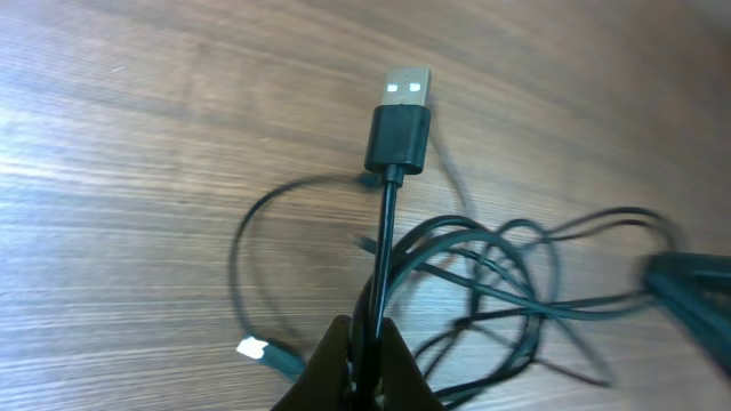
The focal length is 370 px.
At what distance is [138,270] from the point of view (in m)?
0.21

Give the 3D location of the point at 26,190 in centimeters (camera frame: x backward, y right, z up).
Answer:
(-18.5, -17.1, 0.8)

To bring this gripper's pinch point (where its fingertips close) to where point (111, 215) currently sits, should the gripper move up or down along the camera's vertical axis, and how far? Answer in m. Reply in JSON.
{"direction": "up", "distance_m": 0.029}

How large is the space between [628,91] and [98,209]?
1.862 feet

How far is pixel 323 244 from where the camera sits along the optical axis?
0.853 feet

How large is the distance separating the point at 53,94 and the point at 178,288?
0.12 meters

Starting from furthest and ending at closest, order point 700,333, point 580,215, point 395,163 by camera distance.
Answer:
point 580,215, point 700,333, point 395,163

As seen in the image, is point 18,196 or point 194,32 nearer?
point 18,196

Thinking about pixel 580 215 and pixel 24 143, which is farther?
pixel 580 215

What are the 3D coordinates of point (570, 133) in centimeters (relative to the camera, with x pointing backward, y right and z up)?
(-40.3, 22.4, 8.1)

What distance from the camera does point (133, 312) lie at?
0.669 feet

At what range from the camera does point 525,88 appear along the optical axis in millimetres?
371

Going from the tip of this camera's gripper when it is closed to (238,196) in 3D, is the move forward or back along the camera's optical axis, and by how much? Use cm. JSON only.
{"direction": "forward", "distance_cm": 13.9}

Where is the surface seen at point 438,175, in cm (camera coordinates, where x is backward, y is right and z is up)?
(-31.2, 6.0, 2.6)

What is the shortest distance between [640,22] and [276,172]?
0.54 metres

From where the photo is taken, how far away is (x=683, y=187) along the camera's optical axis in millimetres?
524

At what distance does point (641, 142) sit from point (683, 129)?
123 mm

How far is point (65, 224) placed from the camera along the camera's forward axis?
0.629 feet

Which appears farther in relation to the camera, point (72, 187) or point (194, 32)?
point (194, 32)

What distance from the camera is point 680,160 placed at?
0.53 m

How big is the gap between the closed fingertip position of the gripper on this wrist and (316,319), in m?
0.17

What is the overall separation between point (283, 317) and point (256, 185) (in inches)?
3.49

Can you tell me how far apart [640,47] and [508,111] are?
0.28 m

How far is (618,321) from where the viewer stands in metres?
0.43

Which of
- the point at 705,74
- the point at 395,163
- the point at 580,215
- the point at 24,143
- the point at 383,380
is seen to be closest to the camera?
the point at 383,380

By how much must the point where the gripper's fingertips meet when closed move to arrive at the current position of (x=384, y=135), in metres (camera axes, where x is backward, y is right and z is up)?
(-0.003, 0.006, 0.053)

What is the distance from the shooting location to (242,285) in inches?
9.15
